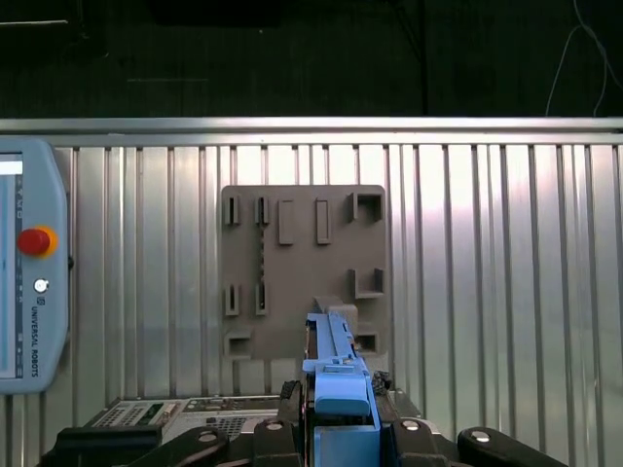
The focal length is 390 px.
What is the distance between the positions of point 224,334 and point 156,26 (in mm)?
1242

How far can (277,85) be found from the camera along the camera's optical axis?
51.60 inches

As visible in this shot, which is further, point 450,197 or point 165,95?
point 165,95

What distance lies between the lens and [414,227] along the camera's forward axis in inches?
19.80

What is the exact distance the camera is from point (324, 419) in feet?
0.431

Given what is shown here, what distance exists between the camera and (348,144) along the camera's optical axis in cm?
50.2

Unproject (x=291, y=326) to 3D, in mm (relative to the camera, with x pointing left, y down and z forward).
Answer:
(23, 109, 482)

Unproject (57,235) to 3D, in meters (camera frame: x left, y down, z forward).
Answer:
(0.288, -0.003, 0.436)

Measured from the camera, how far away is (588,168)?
20.45 inches

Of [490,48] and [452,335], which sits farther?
[490,48]

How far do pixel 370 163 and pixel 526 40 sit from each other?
1.266 meters

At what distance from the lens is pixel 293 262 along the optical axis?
1.580 feet

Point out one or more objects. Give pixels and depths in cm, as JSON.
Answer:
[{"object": "smooth blue plastic bracket", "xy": [344, 399], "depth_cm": 12.8}]

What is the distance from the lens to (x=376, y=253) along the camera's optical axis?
48.9cm

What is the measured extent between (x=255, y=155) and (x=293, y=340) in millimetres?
239

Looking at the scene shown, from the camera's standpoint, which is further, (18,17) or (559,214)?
(18,17)

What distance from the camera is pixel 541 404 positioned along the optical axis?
0.504m

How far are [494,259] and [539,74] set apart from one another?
120.2 centimetres
